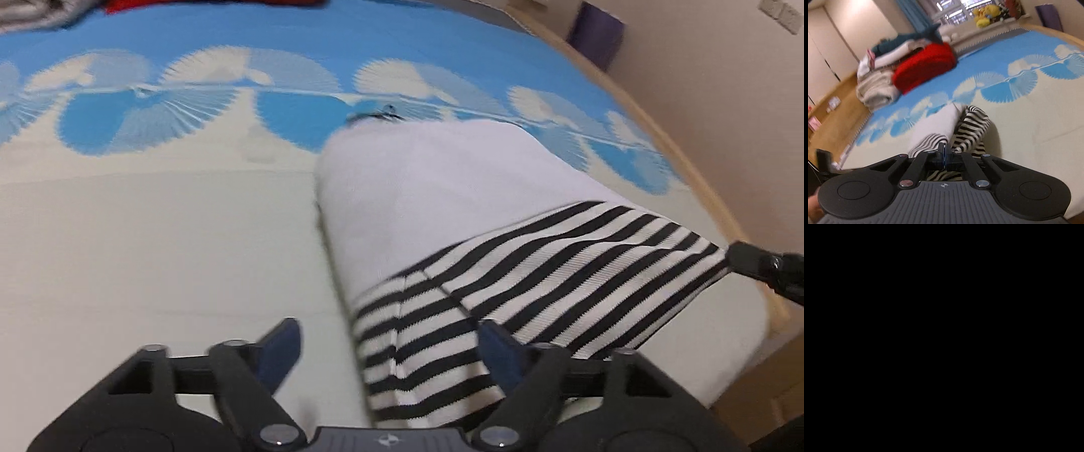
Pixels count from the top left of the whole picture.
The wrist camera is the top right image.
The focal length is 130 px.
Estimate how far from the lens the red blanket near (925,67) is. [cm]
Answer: 100 centimetres.
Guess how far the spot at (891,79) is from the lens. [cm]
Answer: 117 centimetres.
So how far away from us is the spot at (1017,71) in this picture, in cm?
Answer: 50 centimetres.
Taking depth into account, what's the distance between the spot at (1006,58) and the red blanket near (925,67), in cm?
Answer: 63 centimetres.
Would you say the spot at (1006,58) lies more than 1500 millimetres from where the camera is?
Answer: No.
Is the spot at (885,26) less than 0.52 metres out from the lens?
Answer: No.
